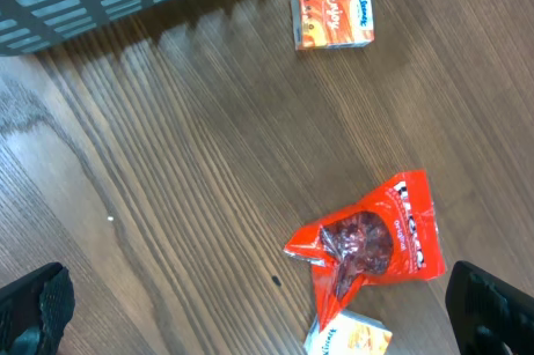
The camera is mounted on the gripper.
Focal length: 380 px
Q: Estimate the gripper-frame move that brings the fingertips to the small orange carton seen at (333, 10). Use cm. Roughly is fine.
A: Right by 7cm, up by 4cm and forward by 30cm
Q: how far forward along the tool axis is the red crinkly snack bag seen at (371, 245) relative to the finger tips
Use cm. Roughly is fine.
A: 20cm
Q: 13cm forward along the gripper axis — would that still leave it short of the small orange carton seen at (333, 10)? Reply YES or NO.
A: YES
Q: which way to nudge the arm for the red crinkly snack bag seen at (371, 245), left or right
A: Right
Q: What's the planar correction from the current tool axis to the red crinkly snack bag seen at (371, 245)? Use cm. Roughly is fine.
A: Right by 10cm and down by 16cm
